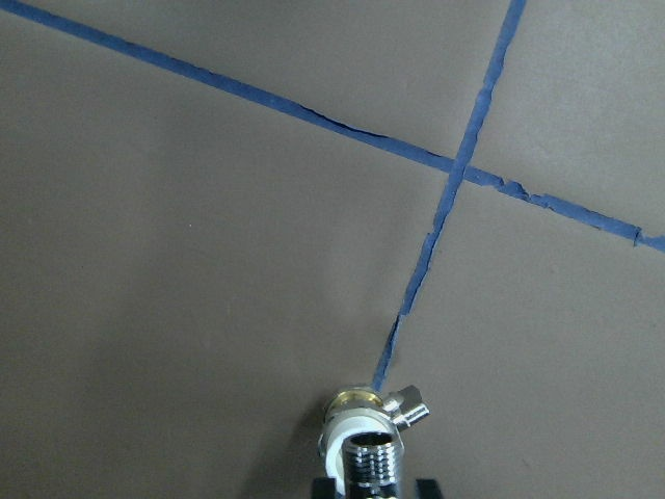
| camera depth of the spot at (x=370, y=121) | 32.6 cm |
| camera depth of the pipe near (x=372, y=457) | 18.6 cm |
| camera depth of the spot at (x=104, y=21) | 33.7 cm |
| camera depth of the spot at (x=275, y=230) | 32.4 cm |
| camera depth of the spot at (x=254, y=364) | 31.8 cm |
